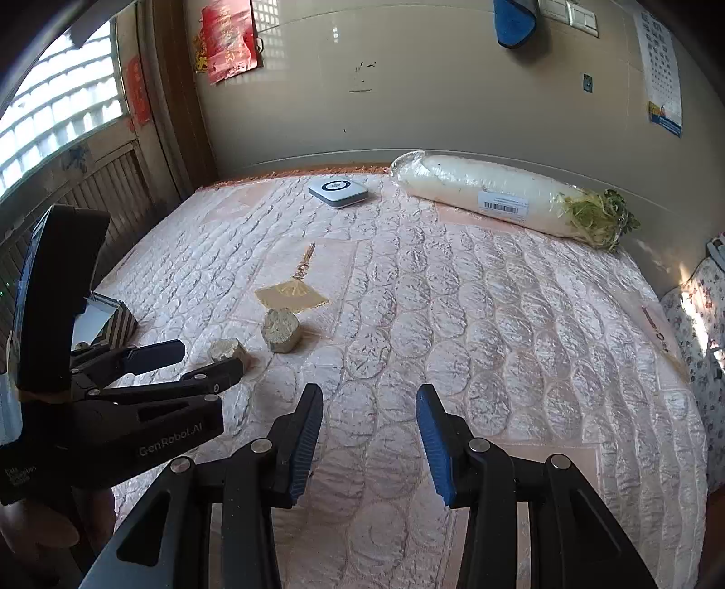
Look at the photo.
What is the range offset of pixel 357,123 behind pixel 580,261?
Approximately 30.4 cm

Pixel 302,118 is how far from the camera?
Approximately 55.1 cm

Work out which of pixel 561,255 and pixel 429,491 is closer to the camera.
Pixel 429,491

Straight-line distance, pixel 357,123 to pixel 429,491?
Approximately 71.1 cm

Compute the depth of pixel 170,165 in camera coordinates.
Approximately 53.5 cm

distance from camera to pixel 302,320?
Approximately 22.3 cm

